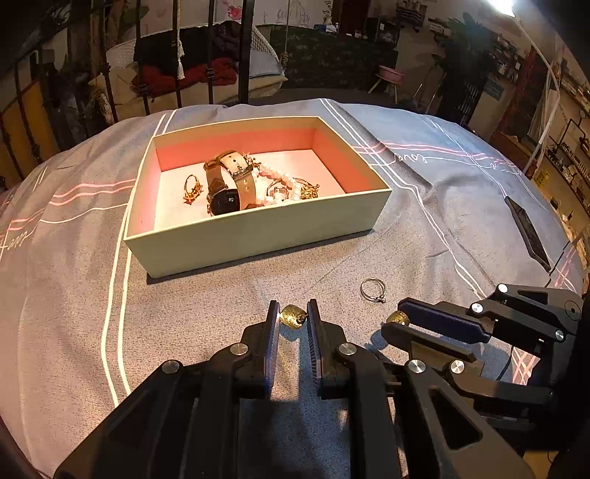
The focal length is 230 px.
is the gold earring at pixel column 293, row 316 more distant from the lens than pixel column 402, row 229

No.

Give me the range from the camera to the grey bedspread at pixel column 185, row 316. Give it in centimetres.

The depth of the grey bedspread at pixel column 185, row 316 is 13.0 cm.

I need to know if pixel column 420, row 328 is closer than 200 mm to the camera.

Yes.

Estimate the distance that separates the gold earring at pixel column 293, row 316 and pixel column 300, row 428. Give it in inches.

Measured point to point, the gold earring at pixel column 293, row 316 and pixel column 300, row 428 are 2.7 in apart.

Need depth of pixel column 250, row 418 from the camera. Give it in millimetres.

The distance between the lens and pixel column 250, row 418 is 98 mm.

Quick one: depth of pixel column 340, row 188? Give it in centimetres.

From the viewpoint of this photo, pixel column 340, row 188 is 23.2 cm away.

